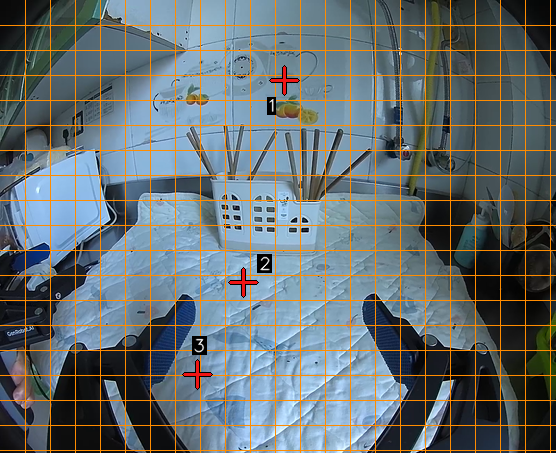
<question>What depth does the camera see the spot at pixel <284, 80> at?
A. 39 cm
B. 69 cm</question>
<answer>A</answer>
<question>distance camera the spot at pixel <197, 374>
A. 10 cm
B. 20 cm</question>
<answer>B</answer>
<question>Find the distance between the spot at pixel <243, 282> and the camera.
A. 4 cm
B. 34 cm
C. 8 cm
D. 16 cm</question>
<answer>B</answer>
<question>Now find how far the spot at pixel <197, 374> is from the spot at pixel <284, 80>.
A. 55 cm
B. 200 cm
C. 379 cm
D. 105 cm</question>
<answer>A</answer>
